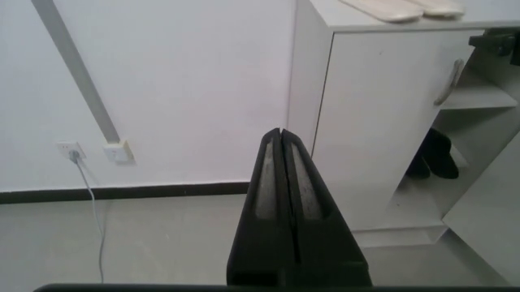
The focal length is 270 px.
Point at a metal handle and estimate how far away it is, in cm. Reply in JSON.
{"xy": [459, 63], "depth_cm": 38.4}
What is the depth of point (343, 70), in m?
0.37
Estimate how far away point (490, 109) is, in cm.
59.3
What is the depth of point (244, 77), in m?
0.65
